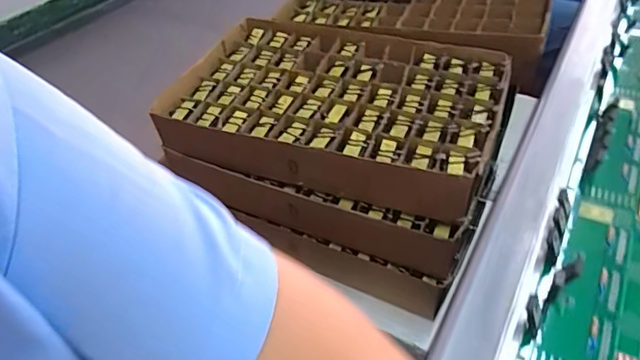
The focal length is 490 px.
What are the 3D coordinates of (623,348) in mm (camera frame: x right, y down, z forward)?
(199, 111, 319)

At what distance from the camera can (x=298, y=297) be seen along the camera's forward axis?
212 millimetres

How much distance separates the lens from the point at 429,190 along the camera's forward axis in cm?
50.6

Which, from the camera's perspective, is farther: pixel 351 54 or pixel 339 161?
pixel 351 54

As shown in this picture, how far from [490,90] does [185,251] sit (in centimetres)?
50.1

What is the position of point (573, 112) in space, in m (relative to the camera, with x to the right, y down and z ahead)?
(0.267, -0.071, 0.517)

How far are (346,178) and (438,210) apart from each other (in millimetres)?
107

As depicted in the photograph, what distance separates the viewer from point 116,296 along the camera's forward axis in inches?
6.77

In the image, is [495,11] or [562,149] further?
[495,11]

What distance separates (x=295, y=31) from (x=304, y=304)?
594mm

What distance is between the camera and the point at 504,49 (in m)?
0.660

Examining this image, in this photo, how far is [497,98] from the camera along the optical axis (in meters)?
0.576

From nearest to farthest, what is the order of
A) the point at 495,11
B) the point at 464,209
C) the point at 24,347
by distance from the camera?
the point at 24,347 < the point at 464,209 < the point at 495,11

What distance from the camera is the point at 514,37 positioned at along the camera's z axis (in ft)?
2.105

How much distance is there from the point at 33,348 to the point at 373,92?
513 mm

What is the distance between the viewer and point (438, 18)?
0.735 m

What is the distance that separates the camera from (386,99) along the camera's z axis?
59.8 cm

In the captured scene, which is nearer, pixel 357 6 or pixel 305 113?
pixel 305 113

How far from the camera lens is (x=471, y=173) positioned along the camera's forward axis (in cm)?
48.0

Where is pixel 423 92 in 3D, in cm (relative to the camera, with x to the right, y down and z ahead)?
(12.9, -10.9, 60.8)

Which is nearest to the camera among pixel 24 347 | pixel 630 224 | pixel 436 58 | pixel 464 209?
pixel 24 347

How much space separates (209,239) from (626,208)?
37.2cm

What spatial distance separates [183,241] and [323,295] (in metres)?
0.068
